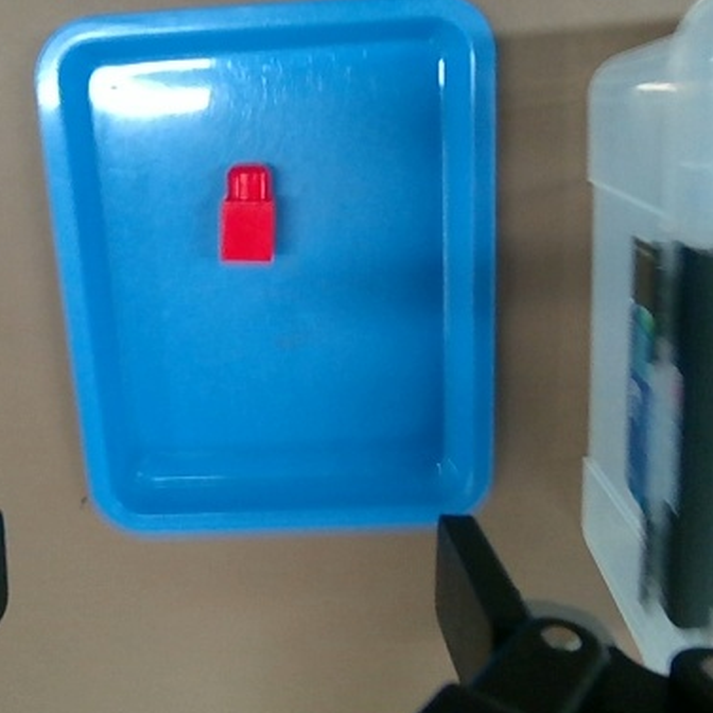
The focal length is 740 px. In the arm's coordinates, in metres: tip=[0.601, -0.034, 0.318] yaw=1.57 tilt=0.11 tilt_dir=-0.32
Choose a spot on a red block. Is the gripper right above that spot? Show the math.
Red block: pixel (248, 212)
Going straight down, the gripper lands at: (268, 280)
Gap right in the picture ≈ -0.010 m
Gap up in the picture ≈ 0.047 m
Picture right, in the arm's axes = (cos(yaw), sin(yaw)) = (cos(1.57), sin(1.57)) = (0.001, 1.000)
Picture up, in the arm's axes = (-sin(yaw), cos(yaw)) = (-1.000, 0.001)
Move = gap right * picture right + gap up * picture up = -0.010 * (0.001, 1.000) + 0.047 * (-1.000, 0.001) = (-0.047, -0.010) m
New position = tip + move = (0.601, -0.034) + (-0.047, -0.010) = (0.554, -0.044) m
Length of the move = sqrt((-0.047)^2 + (-0.010)^2) = 0.048 m
Lined up (within 0.02 m)? 0.048 >= 0.02, so no
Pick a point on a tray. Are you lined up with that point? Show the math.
Tray: pixel (72, 294)
Going straight down, the gripper lands at: (268, 280)
Gap right in the picture ≈ -0.122 m
Gap up in the picture ≈ -0.003 m
Picture right, in the arm's axes = (cos(yaw), sin(yaw)) = (cos(1.57), sin(1.57)) = (0.001, 1.000)
Picture up, in the arm's axes = (-sin(yaw), cos(yaw)) = (-1.000, 0.001)
Move = gap right * picture right + gap up * picture up = -0.122 * (0.001, 1.000) + (-0.003) * (-1.000, 0.001) = (0.003, -0.122) m
New position = tip + move = (0.601, -0.034) + (0.003, -0.122) = (0.604, -0.156) m
Length of the move = sqrt(0.003^2 + (-0.122)^2) = 0.122 m
Lined up (within 0.02 m)? 0.122 >= 0.02, so no
